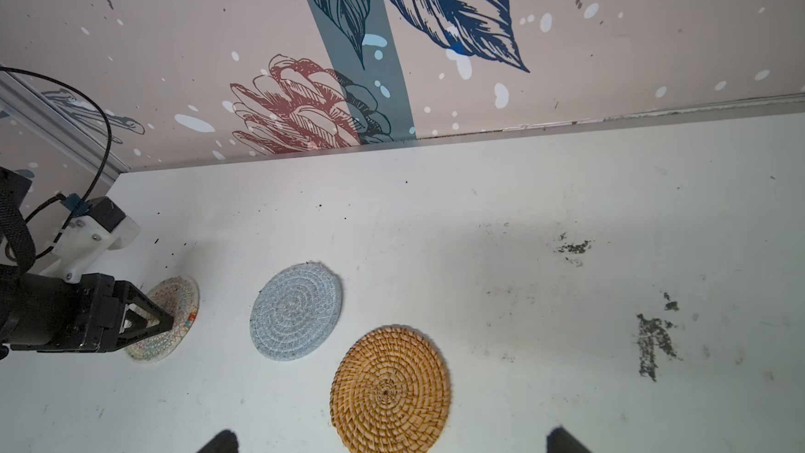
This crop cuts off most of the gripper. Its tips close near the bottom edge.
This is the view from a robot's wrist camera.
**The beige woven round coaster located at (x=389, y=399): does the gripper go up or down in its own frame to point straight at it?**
Down

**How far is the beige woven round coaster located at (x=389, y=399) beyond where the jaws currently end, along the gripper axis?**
~13.1 centimeters

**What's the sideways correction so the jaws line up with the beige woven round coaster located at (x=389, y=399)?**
Left: 0.3 centimeters

